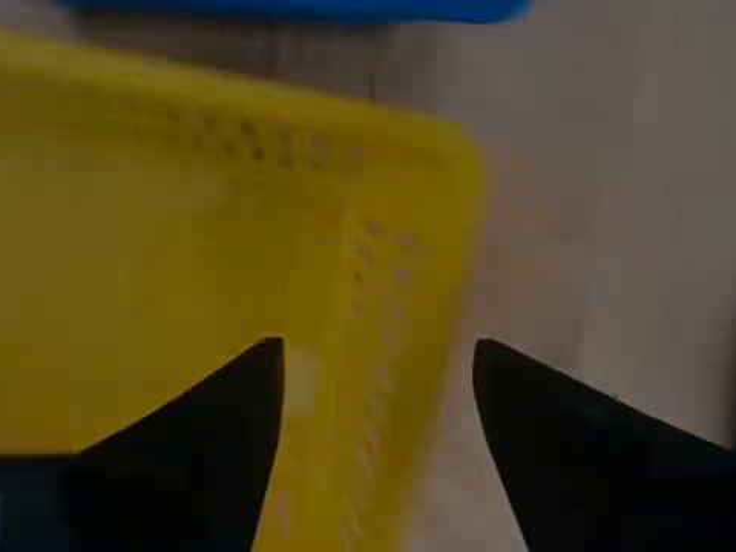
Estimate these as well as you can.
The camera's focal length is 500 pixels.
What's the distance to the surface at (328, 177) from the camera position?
It's roughly 5.0in from the lens.
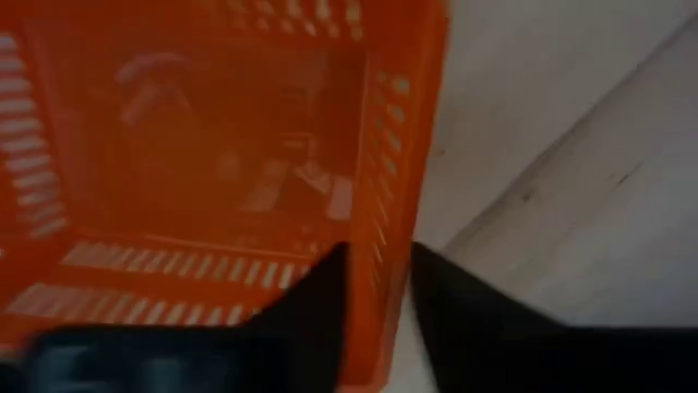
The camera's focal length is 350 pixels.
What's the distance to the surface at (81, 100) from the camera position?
It's roughly 5.3in from the lens.
